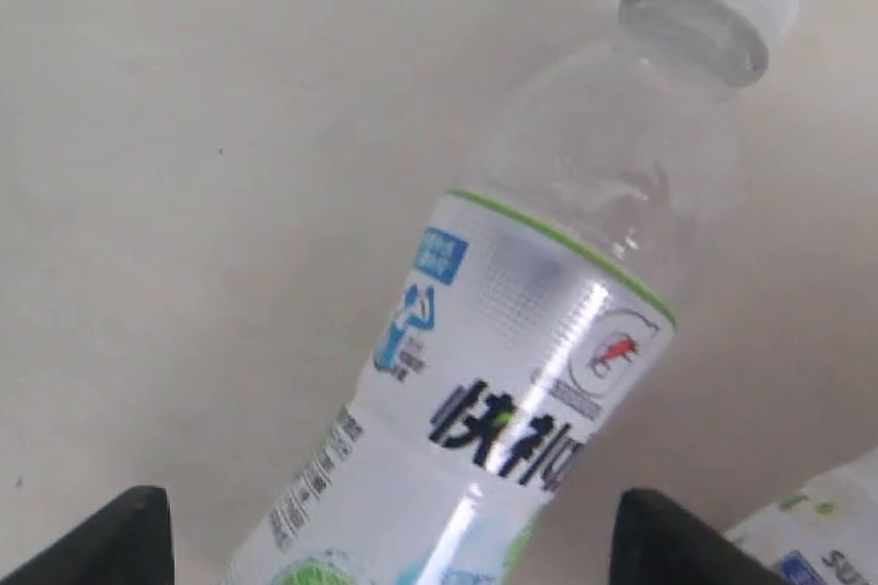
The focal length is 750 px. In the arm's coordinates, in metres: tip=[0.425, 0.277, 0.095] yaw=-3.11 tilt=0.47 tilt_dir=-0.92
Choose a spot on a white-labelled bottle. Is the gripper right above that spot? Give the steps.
White-labelled bottle: pixel (834, 547)
Spot straight below the gripper: (461, 482)
Error right in the picture ≈ 0.081 m
Error up in the picture ≈ -0.010 m
Picture right, in the arm's axes = (cos(yaw), sin(yaw)) = (cos(-3.11), sin(-3.11)) = (-1.000, -0.032)
Picture up, in the arm's axes = (-sin(yaw), cos(yaw)) = (0.032, -1.000)
Move = error right * picture right + error up * picture up = 0.081 * (-1.000, -0.032) + (-0.010) * (0.032, -1.000) = (-0.081, 0.007) m
Goal = tip + move = (0.425, 0.277) + (-0.081, 0.007) = (0.344, 0.284) m
Distance to move = sqrt((-0.081)^2 + 0.007^2) = 0.081 m
Lined up (within 0.02 m)? 0.081 >= 0.02, so no
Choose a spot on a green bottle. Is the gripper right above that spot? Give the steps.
Green bottle: pixel (513, 411)
Spot straight below the gripper: (461, 482)
Error right in the picture ≈ 0.012 m
Error up in the picture ≈ 0.017 m
Picture right, in the arm's axes = (cos(yaw), sin(yaw)) = (cos(-3.11), sin(-3.11)) = (-1.000, -0.032)
Picture up, in the arm's axes = (-sin(yaw), cos(yaw)) = (0.032, -1.000)
Move = error right * picture right + error up * picture up = 0.012 * (-1.000, -0.032) + 0.017 * (0.032, -1.000) = (-0.011, -0.017) m
Goal = tip + move = (0.425, 0.277) + (-0.011, -0.017) = (0.414, 0.260) m
Distance to move = sqrt((-0.011)^2 + (-0.017)^2) = 0.02025 m
Lined up (within 0.02 m)? 0.02025 >= 0.02, so no
